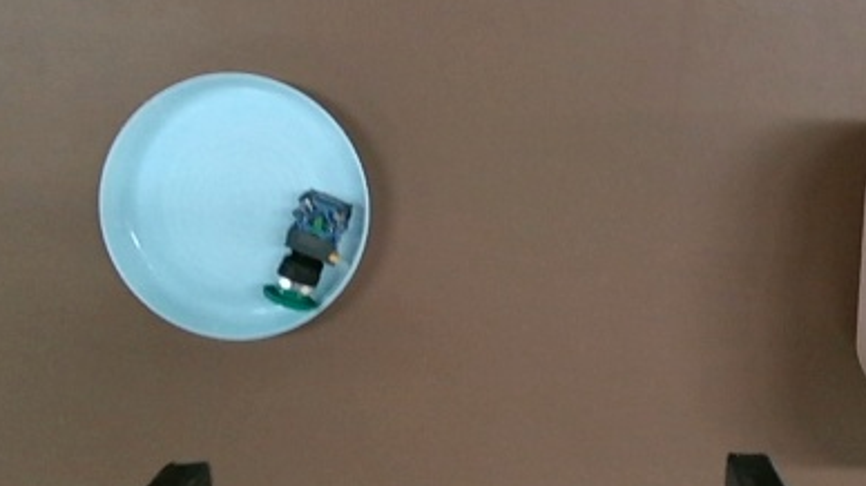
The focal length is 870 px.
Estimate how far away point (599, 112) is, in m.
0.611
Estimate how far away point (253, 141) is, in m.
0.605
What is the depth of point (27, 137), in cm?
60.4
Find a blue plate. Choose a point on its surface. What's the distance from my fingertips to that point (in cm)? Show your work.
Where the fingertips would meet: pixel (475, 472), depth ≈ 16.4 cm
Blue plate: pixel (177, 248), depth ≈ 61.1 cm
Forward = object depth − fingertip depth = 61.1 − 16.4 = 44.7 cm
Right of the fingertips ≈ -23.9 cm
Down from the fingertips ≈ 1.0 cm
Distance = √(forward² + right² + down²) = √(44.7² + (-23.9)² + 1.0²) = 50.7 cm
